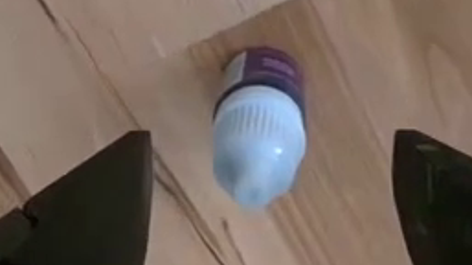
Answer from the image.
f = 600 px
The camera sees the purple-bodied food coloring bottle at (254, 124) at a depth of 10.6 centimeters.
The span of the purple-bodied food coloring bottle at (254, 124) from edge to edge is 1.8 centimeters.
